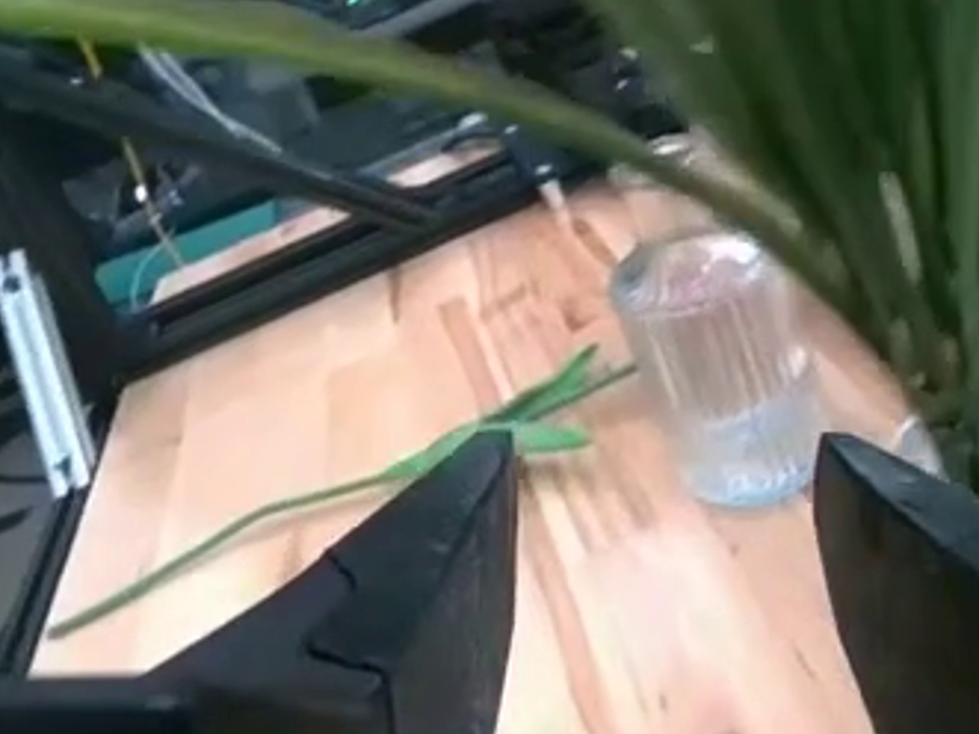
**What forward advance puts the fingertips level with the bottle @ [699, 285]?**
approx. 18.9 centimetres

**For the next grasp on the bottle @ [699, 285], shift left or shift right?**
right

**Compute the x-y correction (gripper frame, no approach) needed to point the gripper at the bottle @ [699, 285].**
right: 2.4 centimetres, then down: 4.5 centimetres

